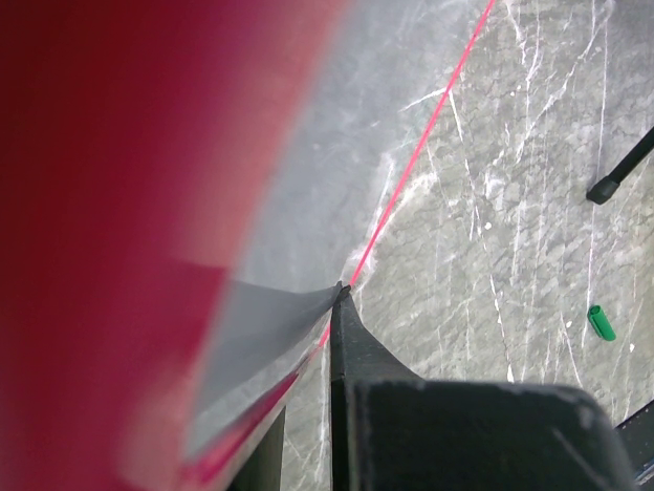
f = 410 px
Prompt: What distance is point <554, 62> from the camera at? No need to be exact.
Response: Roughly 39 centimeters.

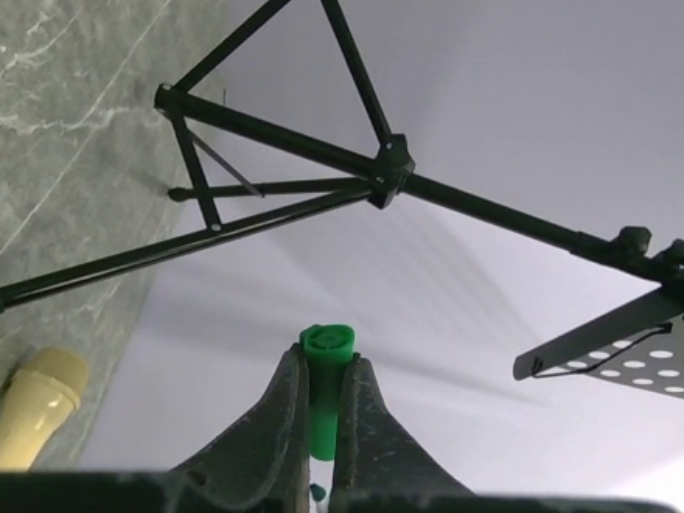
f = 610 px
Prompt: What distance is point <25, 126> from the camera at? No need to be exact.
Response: Roughly 35 centimeters.

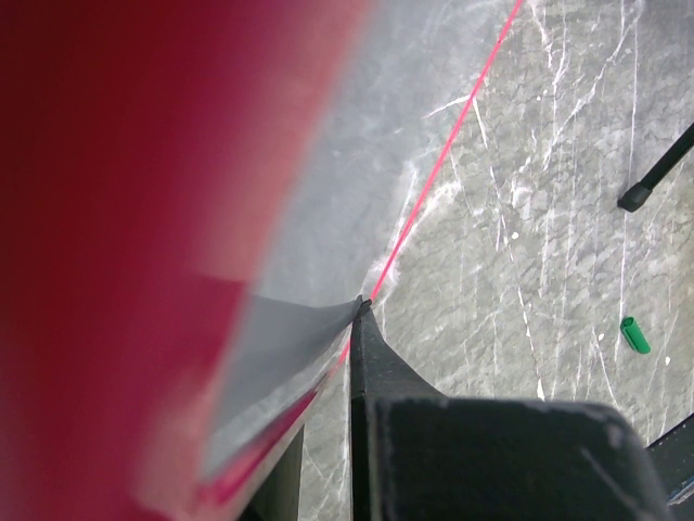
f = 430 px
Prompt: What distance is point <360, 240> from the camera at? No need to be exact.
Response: Roughly 30 centimeters.

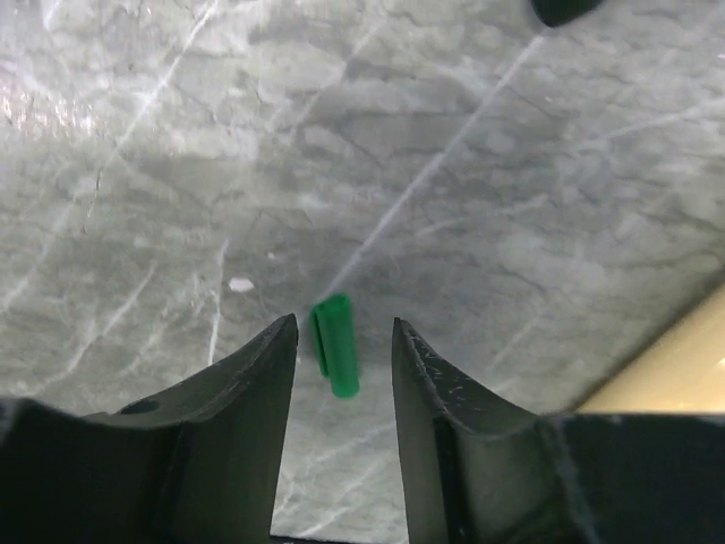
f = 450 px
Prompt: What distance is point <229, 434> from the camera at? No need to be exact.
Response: Roughly 7 centimeters.

